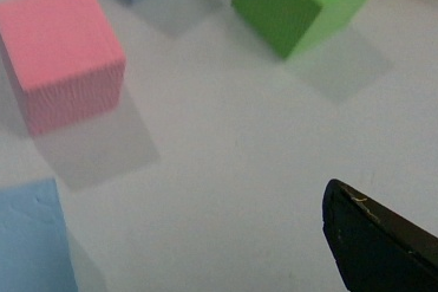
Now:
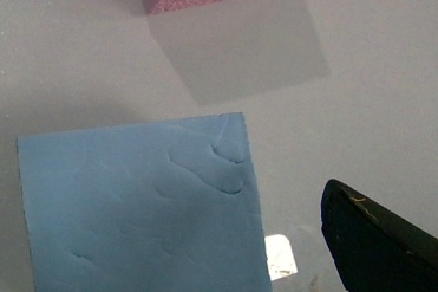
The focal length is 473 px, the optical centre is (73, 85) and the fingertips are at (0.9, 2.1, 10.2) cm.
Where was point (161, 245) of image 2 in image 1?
[7, 256]
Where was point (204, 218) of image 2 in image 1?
[32, 238]
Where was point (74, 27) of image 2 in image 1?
out of view
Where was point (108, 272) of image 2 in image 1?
out of view
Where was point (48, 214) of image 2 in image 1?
out of view
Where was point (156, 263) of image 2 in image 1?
[4, 267]
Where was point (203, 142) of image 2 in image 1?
[31, 196]
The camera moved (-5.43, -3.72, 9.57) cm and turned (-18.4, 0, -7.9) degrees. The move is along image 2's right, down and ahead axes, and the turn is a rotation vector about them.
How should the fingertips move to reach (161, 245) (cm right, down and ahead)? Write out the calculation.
In image 1: (7, 256)
Lens distortion: small
Without the rotation = (7, 256) rotated by (18.4, 0, 7.9) degrees = (-1, 88)
Parallax in x = -1 − 161 = -162 px
Pixels from centre = -1 − 73 = -74 px
Depth = (focal length × move right − pixels from centre × move ahead) ÷ parallax = (473 × (-5.43) − (-74) × 9.57) ÷ (-162) = (-2568.39 − (-708.18)) ÷ (-162) = -1860.21 ÷ (-162) = 11.5 cm
Right of the camera = (x − centre x) × depth ÷ focal length = (161 − 73) × 11.5 ÷ 473 = 2.1 cm
Down from the camera = (y − centre y) × depth ÷ focal length = (245 − 85) × 11.5 ÷ 473 = 3.9 cm
From the fingertips = (right, down, depth) − fingertips = (2.1, 3.9, 11.5) − (0.9, 2.1, 10.2) = (1.2, 1.8, 1.3) cm
Between the fingers? no
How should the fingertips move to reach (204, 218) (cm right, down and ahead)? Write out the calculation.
In image 1: (32, 238)
Lens distortion: small
Without the rotation = (32, 238) rotated by (18.4, 0, 7.9) degrees = (24, 75)
Parallax in x = 24 − 204 = -180 px
Pixels from centre = 24 − 73 = -49 px
Depth = (focal length × move right − pixels from centre × move ahead) ÷ parallax = (473 × (-5.43) − (-49) × 9.57) ÷ (-180) = (-2568.39 − (-468.93)) ÷ (-180) = -2099.46 ÷ (-180) = 11.7 cm
Right of the camera = (x − centre x) × depth ÷ focal length = (204 − 73) × 11.7 ÷ 473 = 3.2 cm
Down from the camera = (y − centre y) × depth ÷ focal length = (218 − 85) × 11.7 ÷ 473 = 3.3 cm
From the fingertips = (right, down, depth) − fingertips = (3.2, 3.3, 11.7) − (0.9, 2.1, 10.2) = (2.3, 1.2, 1.5) cm
Between the fingers? maybe
